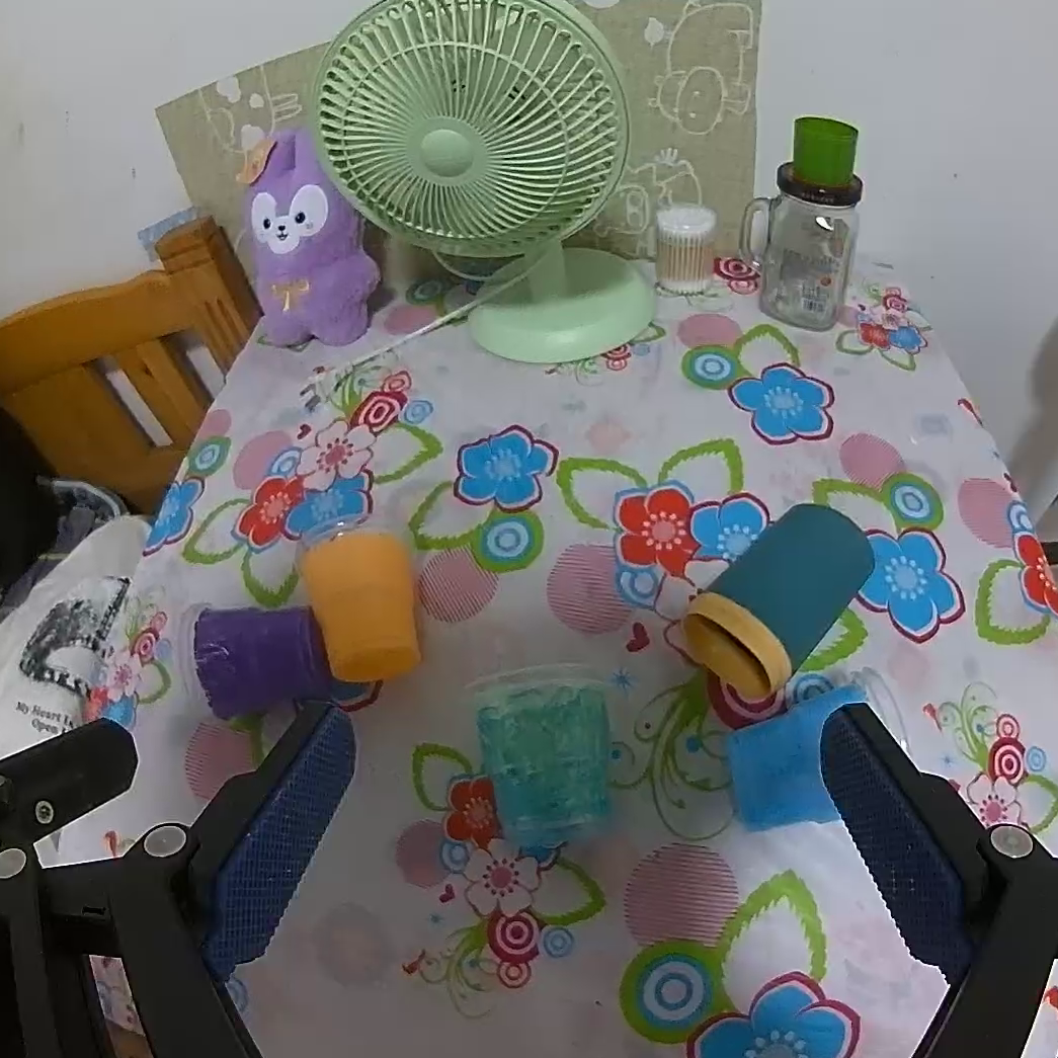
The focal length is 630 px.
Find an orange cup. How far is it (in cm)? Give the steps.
Position in the image: (357, 574)
Opposite edges: (349, 530), (374, 681)
Size in the image = √((374 - 349)² + (681 - 530)²) = 153 px
Real size ≈ 8.9 cm
Distance from the camera = focal length × real size / size in the image = 630 × 8.9 / 153 = 36.6 cm
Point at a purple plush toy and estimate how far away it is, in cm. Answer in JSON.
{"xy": [313, 268], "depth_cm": 50.6}
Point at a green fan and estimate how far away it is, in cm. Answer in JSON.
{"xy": [470, 108], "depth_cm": 29.7}
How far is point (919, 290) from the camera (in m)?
0.622
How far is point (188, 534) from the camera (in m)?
0.448
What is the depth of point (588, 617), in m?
0.375
